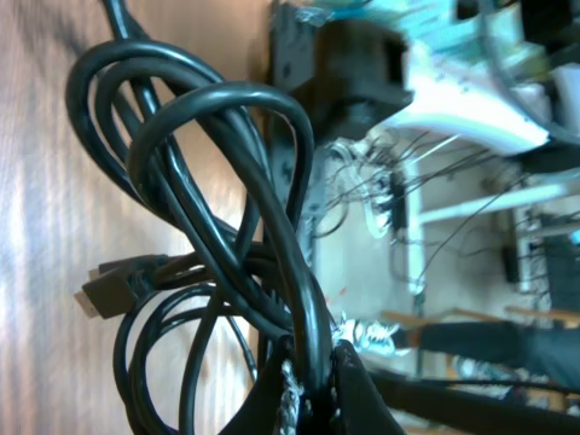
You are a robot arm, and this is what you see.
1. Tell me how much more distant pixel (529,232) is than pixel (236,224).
181.5 cm.
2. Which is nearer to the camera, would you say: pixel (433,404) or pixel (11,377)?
Pixel (433,404).
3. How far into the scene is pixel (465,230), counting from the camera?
194.4 cm.
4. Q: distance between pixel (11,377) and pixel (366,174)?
150.4 cm.
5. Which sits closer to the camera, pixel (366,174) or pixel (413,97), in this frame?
Pixel (413,97).
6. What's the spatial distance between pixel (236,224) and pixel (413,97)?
20.5 cm.
